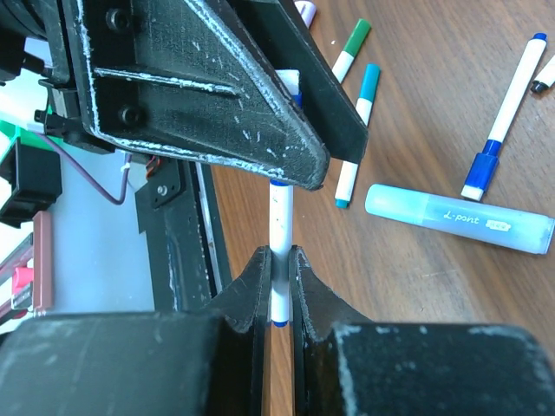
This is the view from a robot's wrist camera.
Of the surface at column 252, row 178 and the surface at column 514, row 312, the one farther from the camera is the surface at column 252, row 178.
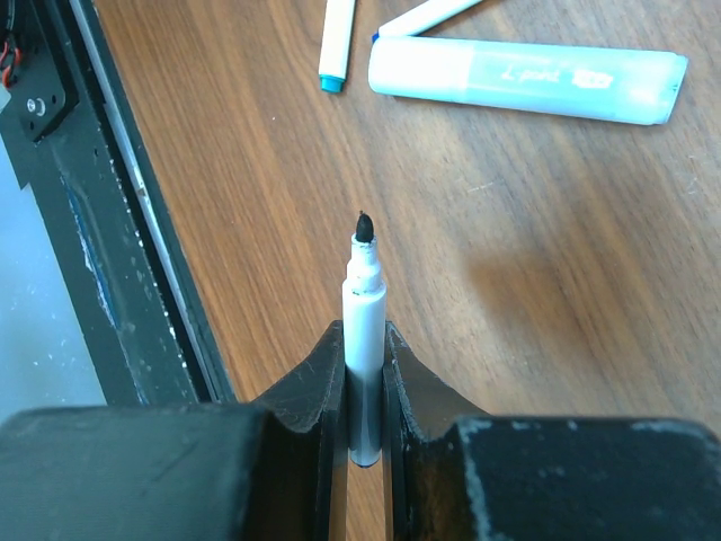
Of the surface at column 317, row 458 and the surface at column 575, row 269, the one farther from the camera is the surface at column 575, row 269.
